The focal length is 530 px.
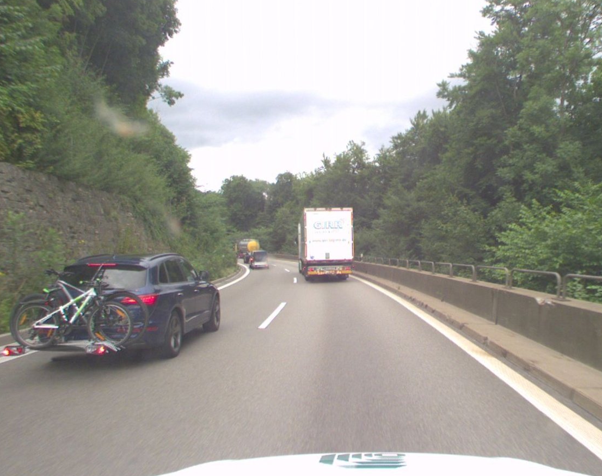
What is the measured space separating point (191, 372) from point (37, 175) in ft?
33.6

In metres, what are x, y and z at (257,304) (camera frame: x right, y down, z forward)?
(-1.23, 2.07, 16.65)

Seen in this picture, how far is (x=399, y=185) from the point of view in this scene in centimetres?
6595

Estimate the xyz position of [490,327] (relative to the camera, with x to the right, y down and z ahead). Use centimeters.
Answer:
(353, 162, 930)

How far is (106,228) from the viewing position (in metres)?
18.7

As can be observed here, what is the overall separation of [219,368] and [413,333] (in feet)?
13.0

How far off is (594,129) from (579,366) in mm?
28448

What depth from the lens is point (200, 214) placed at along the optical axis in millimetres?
33388

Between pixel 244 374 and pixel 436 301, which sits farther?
pixel 436 301

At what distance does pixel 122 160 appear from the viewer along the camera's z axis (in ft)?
71.5

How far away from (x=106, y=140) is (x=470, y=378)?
17.7 m

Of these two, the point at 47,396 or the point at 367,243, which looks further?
the point at 367,243

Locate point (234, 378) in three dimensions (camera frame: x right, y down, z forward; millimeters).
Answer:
(-780, 1731, 6653)

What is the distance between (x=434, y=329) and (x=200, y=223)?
26483 mm

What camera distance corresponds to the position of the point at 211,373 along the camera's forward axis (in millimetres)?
6990

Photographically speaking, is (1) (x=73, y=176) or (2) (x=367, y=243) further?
(2) (x=367, y=243)

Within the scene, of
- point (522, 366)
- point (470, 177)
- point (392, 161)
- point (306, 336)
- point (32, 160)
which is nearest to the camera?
point (522, 366)

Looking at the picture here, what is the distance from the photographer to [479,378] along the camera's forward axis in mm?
6074

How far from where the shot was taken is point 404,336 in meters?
9.31

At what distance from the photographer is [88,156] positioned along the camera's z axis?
1742 centimetres

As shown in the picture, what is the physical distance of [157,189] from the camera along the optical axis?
82.9 ft

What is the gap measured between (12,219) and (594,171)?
1030 inches

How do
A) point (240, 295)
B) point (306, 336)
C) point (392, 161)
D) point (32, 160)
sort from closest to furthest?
point (306, 336) → point (32, 160) → point (240, 295) → point (392, 161)
